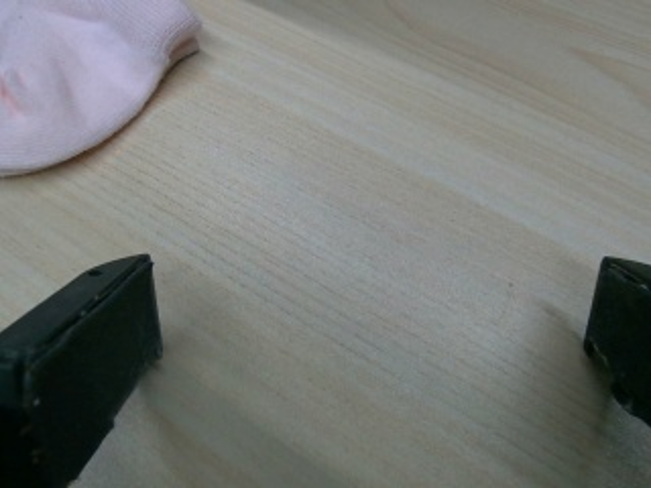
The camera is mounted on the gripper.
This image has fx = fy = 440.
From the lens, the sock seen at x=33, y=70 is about 13.7 cm away.
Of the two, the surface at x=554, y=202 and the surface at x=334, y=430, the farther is the surface at x=554, y=202.
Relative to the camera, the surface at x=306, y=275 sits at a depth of 10.7 cm.
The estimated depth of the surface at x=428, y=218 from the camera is 11.3 cm.
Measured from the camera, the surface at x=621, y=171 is 11.8 cm away.
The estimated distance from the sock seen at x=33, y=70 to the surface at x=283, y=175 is 8.9 cm.
